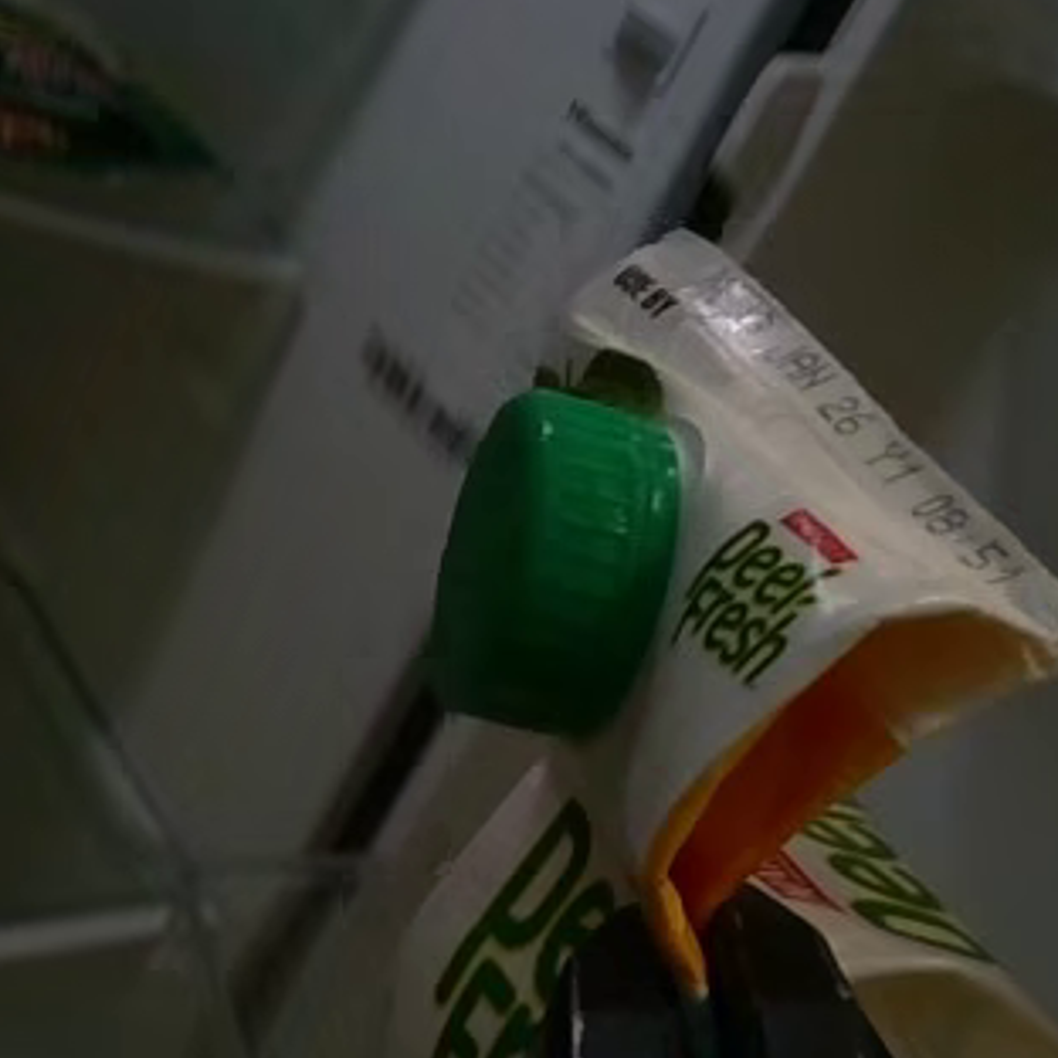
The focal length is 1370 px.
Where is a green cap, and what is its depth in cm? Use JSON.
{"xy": [564, 540], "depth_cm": 10.3}
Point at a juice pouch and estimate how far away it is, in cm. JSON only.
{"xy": [713, 578], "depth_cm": 9.9}
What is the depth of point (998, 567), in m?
0.093
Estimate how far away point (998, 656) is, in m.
0.089
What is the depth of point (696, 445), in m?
0.110
